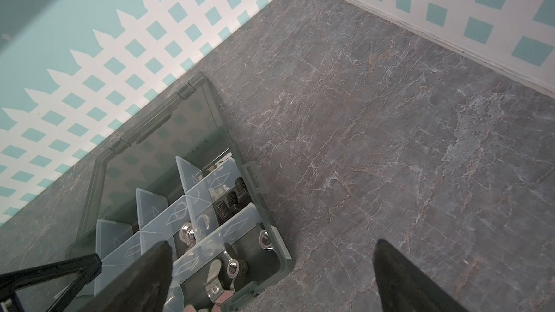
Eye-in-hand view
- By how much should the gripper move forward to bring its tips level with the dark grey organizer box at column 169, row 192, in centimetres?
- 20.9 centimetres
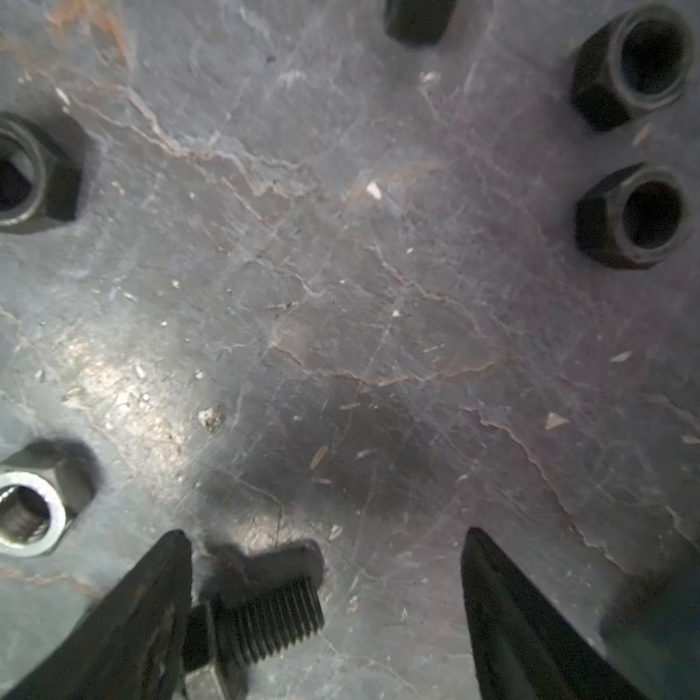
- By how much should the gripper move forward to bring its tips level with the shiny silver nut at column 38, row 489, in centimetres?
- 0.7 centimetres
